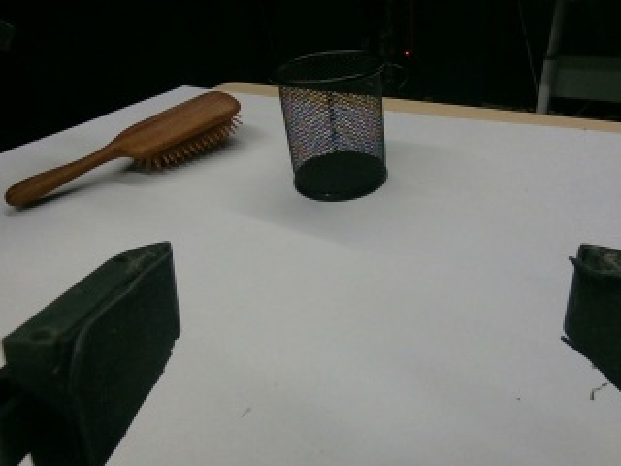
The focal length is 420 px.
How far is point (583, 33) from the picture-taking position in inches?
64.65

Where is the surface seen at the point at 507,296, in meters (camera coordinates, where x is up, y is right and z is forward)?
(-0.036, 0.112, 0.232)

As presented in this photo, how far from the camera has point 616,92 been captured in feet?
4.229

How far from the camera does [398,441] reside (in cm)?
17.5

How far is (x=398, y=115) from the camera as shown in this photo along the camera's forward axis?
484 millimetres

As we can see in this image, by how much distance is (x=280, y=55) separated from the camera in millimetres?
1682

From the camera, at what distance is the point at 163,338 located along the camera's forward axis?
0.263 feet

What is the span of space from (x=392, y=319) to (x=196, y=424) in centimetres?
11.2

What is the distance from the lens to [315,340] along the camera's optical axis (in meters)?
0.228

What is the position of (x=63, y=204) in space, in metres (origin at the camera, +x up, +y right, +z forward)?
(0.026, -0.231, 0.404)

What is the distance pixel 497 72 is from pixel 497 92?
84 mm

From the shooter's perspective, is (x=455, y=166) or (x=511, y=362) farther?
(x=455, y=166)

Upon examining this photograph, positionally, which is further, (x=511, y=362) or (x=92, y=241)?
(x=92, y=241)

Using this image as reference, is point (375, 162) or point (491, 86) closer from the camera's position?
point (375, 162)

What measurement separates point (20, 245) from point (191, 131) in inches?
7.08

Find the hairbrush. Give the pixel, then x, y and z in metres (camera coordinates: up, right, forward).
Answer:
[146, 140], at (0.090, -0.160, 0.420)

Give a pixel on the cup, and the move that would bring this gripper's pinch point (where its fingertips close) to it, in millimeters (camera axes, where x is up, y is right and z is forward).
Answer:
[336, 125], offset (87, 5, 196)

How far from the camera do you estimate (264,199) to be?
1.197 feet

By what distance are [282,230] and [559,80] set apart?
145.1 centimetres
